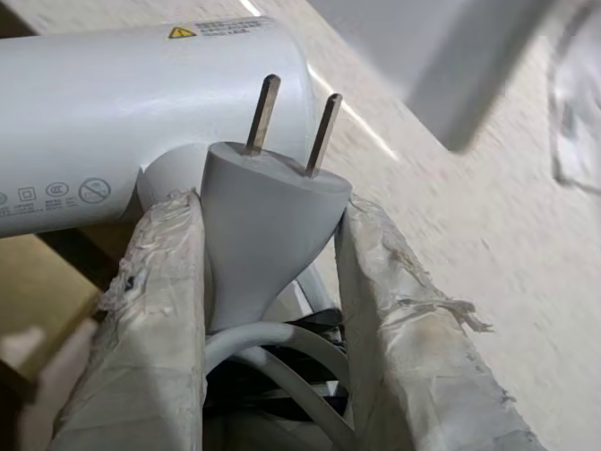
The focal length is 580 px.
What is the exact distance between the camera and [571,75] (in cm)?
33.9

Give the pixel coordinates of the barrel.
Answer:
(111, 119)

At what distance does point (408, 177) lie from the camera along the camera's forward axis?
278 millimetres

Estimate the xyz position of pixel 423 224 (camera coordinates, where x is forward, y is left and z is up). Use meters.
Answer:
(0.279, -0.056, 0.000)

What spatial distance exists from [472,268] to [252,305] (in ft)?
0.60

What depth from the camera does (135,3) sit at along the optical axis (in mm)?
253

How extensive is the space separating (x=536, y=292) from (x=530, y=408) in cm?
5.8

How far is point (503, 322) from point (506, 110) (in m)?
0.11

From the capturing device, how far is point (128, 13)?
25.2 cm

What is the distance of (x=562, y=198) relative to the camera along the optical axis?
32.7 cm

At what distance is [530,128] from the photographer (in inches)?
12.71

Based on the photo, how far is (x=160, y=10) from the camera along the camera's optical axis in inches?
10.16

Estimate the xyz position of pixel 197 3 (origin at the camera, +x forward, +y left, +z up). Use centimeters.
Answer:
(26.6, 4.8, 10.3)

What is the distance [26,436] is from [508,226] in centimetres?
59.5

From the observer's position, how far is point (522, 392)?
0.976ft

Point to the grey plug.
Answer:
(264, 216)
